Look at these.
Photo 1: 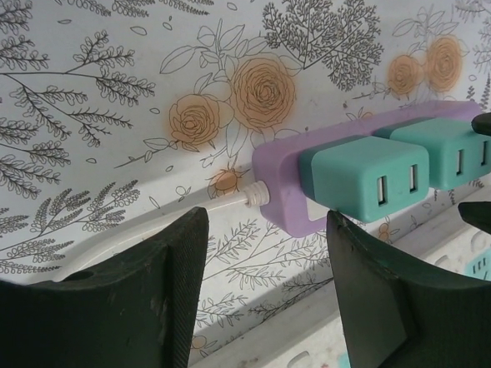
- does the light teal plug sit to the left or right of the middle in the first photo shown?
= right
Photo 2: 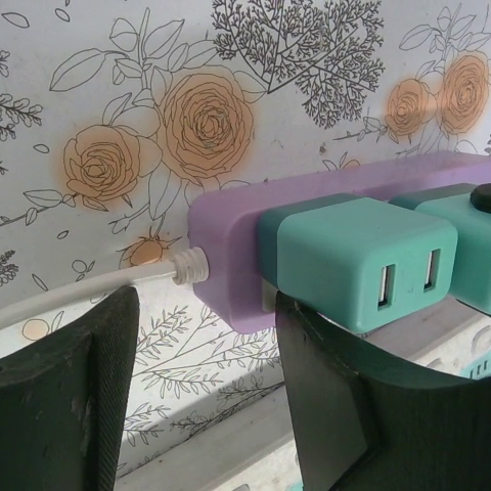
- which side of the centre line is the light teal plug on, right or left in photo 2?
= right
